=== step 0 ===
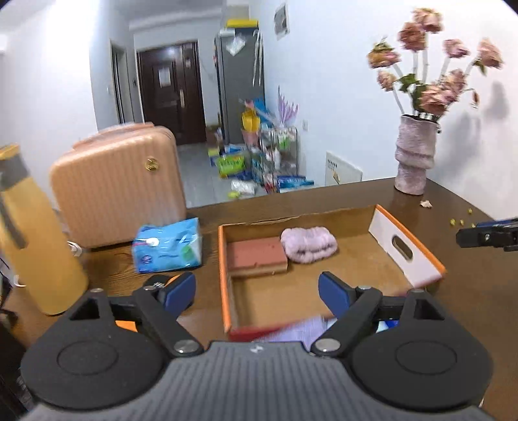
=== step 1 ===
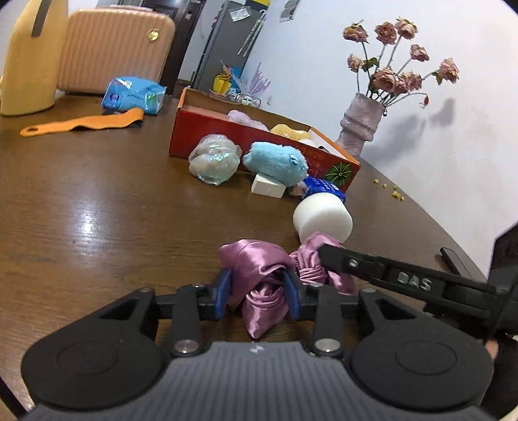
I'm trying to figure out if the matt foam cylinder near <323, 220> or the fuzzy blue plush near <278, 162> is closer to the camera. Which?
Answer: Closer: the matt foam cylinder
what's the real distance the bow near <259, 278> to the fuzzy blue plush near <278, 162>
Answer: roughly 19.5 centimeters
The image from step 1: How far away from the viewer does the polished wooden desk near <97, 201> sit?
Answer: Depth: 19.3 centimeters.
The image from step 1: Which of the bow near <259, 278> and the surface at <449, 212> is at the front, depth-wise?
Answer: The closer one is the bow near <259, 278>.
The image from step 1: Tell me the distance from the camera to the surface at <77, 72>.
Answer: Estimated at 38.7 centimeters.
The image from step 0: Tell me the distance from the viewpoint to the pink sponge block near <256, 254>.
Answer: Estimated at 41.4 centimeters.
